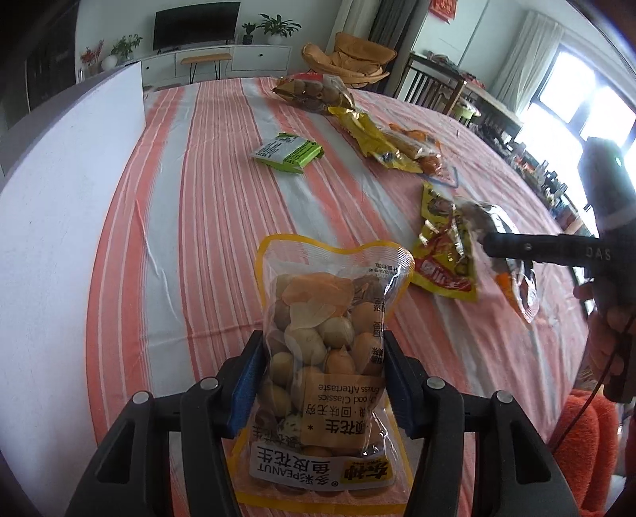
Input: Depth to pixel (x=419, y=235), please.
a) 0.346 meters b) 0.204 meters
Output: b
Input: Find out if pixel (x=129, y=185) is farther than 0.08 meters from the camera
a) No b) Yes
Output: b
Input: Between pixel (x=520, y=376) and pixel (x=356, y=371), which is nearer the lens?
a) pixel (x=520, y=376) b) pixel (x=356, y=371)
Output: b
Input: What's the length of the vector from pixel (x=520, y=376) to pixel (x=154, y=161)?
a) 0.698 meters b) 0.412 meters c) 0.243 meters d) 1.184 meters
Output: b
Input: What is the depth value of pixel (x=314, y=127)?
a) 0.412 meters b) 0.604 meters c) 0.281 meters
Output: c
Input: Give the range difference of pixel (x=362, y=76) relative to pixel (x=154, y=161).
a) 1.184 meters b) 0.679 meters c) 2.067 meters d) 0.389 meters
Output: a
